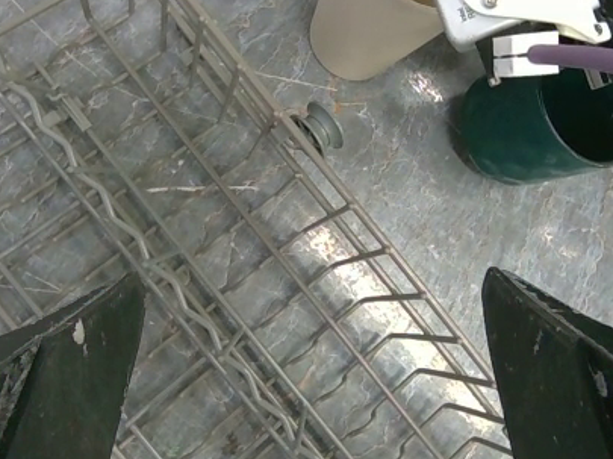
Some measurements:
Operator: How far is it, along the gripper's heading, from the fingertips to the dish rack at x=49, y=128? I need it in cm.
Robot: 17 cm
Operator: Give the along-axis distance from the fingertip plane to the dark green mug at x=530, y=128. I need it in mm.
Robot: 180 mm
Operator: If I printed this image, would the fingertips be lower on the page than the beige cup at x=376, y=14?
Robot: Yes
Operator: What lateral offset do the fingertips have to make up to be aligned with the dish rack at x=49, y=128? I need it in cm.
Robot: Left 15 cm
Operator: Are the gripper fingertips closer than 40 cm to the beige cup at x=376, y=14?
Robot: Yes
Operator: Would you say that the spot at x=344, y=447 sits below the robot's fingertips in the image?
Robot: Yes
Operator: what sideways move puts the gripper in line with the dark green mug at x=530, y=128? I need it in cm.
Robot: Right 13 cm
